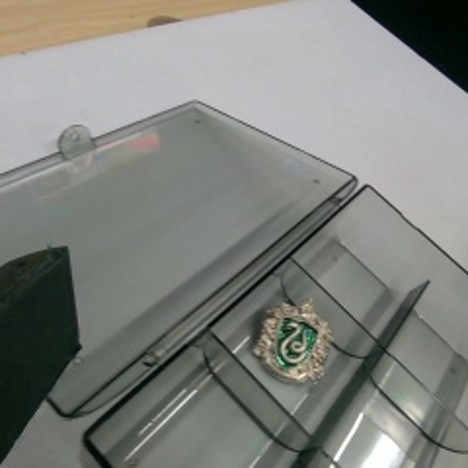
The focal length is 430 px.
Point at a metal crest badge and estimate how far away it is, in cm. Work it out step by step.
Location: (291, 350)
Endpoints: (283, 378), (305, 301)
Apparent size = sqrt((305 - 283)^2 + (378 - 301)^2) = 80 px
Physical size ≈ 3.7 cm
Distance from the camera = focal length * physical size / apparent size = 430 * 3.7 / 80 = 19.9 cm
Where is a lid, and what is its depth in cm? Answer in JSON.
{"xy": [178, 199], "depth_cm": 23.8}
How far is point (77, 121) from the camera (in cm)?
24.5
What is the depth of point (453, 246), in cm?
30.3
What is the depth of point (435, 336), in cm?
24.5
